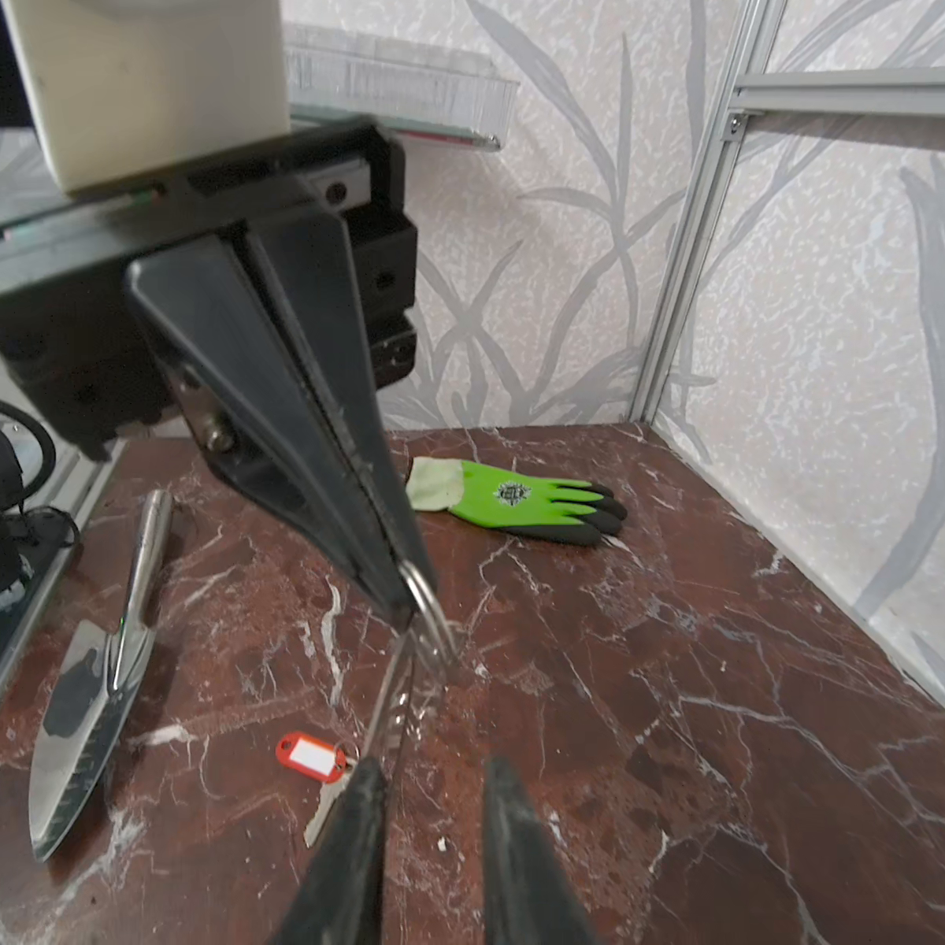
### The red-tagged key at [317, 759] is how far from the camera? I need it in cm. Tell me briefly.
35.0 cm.

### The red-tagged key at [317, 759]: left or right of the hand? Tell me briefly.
Looks like left.

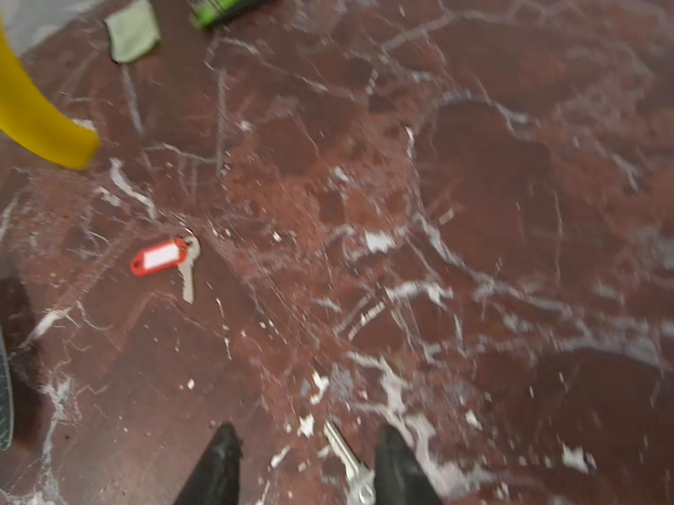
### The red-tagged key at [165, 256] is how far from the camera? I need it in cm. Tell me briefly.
33.8 cm.

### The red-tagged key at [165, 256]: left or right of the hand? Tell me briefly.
Looks like left.

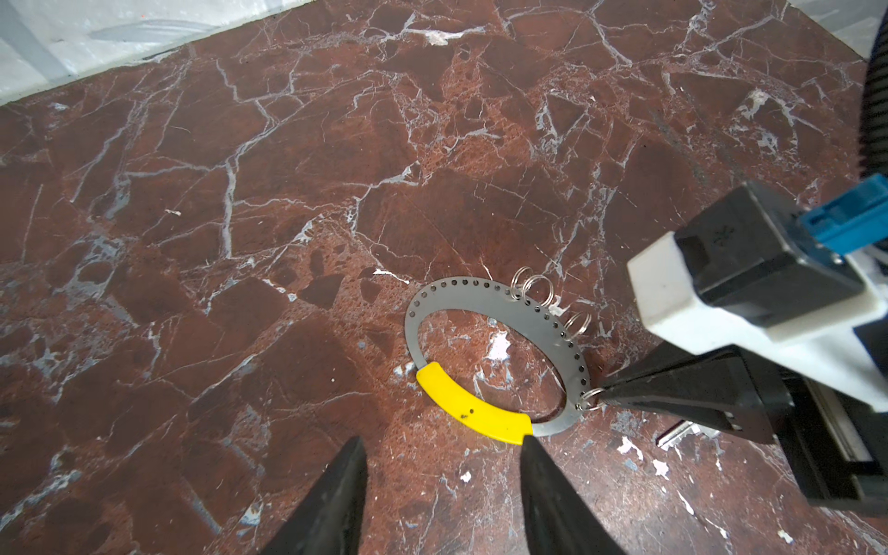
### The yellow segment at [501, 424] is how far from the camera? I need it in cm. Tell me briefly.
20.1 cm.

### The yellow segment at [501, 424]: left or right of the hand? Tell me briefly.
Looks like right.

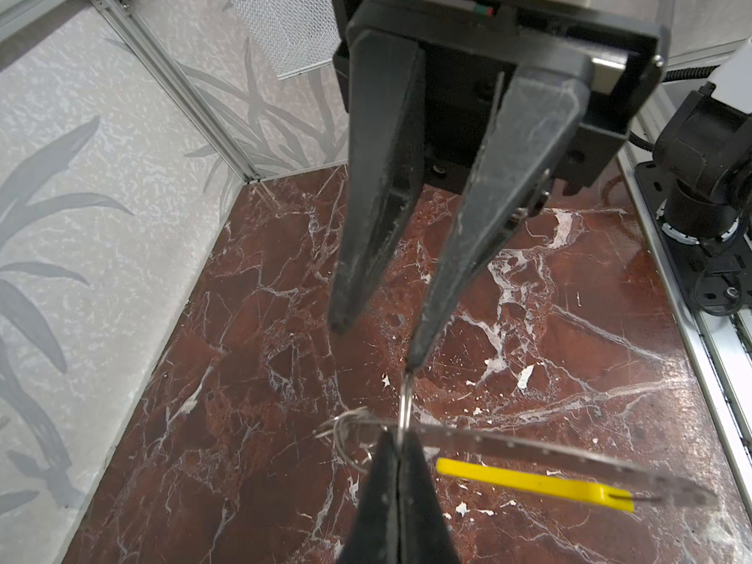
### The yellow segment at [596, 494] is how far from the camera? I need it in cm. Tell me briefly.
29.0 cm.

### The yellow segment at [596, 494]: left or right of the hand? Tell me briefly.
Looks like right.

